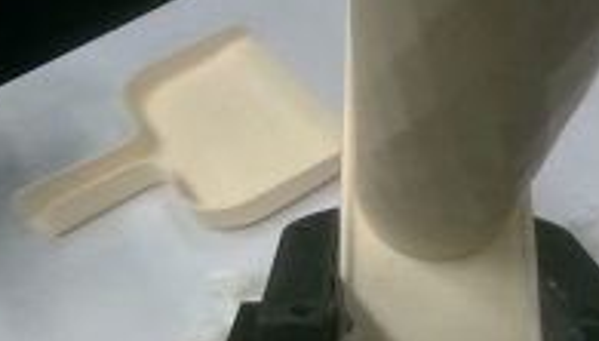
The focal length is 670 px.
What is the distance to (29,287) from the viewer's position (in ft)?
1.202

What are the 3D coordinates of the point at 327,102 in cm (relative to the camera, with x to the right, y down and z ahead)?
(1.8, -4.1, 41.4)

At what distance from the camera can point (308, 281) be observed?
85 mm

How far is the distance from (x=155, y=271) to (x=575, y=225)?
0.210 metres

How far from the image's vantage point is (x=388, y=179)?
76 millimetres

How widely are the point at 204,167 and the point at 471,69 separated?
350 millimetres

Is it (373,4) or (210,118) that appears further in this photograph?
(210,118)

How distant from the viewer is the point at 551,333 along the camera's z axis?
8.1 cm

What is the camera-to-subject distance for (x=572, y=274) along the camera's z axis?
0.277 feet

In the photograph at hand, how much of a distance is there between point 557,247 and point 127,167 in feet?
1.131

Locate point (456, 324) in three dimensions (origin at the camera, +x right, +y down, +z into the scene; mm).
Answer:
(20, 20, 84)

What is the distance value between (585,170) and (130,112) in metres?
0.270

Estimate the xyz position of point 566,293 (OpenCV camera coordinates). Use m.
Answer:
(0.034, 0.015, 0.080)

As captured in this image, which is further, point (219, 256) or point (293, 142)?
point (293, 142)

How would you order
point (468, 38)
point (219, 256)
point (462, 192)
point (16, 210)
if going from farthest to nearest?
point (16, 210), point (219, 256), point (462, 192), point (468, 38)

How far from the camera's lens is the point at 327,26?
1.570 ft

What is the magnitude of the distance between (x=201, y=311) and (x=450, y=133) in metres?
0.276

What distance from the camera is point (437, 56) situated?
0.176 feet

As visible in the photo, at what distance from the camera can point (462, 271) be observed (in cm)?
8.7

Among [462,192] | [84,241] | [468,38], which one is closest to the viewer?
[468,38]

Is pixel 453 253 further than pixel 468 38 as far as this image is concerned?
Yes

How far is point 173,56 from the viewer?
18.58 inches
